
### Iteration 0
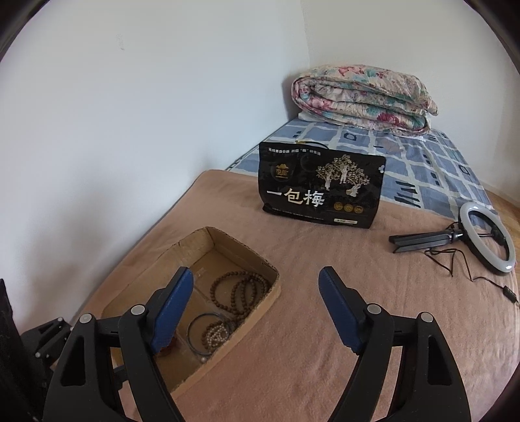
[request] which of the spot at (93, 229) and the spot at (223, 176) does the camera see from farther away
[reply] spot at (223, 176)

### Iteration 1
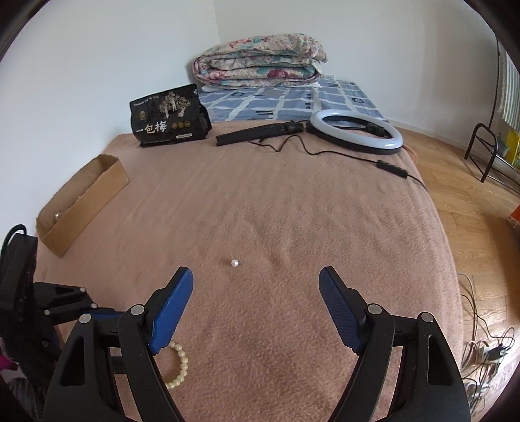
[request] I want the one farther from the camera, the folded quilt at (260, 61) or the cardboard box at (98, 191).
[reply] folded quilt
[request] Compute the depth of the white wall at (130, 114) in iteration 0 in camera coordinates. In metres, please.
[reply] 0.323

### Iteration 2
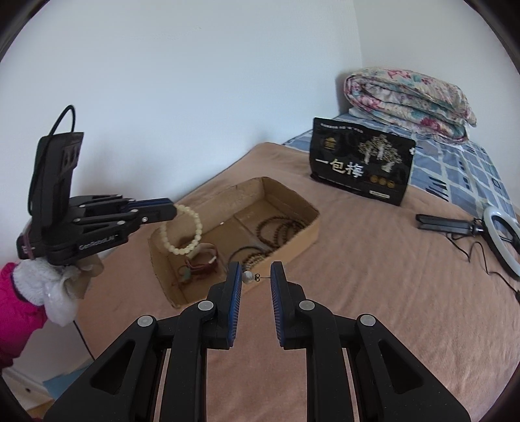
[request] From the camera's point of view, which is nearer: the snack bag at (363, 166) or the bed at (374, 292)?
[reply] bed
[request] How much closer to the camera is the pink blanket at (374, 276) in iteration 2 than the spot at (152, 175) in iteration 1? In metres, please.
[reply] 0.134
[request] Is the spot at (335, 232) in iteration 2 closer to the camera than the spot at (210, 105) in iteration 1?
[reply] yes
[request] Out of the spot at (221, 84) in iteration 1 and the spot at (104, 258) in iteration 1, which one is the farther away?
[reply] spot at (221, 84) in iteration 1
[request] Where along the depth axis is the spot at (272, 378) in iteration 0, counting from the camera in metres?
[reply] 0.194
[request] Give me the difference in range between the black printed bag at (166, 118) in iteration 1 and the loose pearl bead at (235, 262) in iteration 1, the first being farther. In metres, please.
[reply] 0.229
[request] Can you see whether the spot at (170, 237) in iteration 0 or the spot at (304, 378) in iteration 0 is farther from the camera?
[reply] spot at (170, 237) in iteration 0
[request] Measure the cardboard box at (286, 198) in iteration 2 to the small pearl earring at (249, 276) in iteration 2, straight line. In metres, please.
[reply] 0.262
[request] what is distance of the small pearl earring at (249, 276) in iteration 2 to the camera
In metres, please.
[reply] 0.122
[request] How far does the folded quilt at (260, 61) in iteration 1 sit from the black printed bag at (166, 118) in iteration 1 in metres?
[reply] 0.721
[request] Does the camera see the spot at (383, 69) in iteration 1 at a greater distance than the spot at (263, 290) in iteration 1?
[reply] yes
